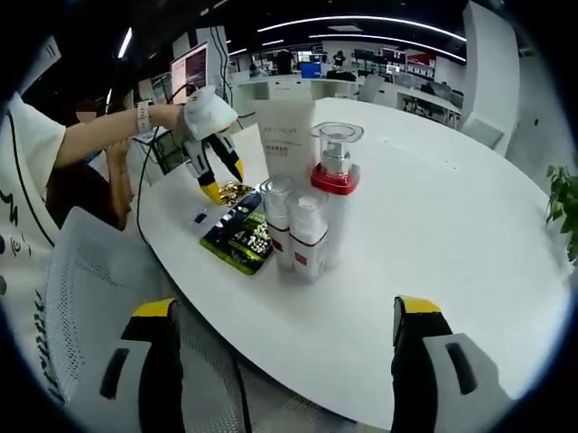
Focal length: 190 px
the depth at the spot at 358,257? 238mm.
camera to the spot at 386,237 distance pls 253mm.
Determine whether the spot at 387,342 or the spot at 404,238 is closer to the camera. The spot at 387,342.
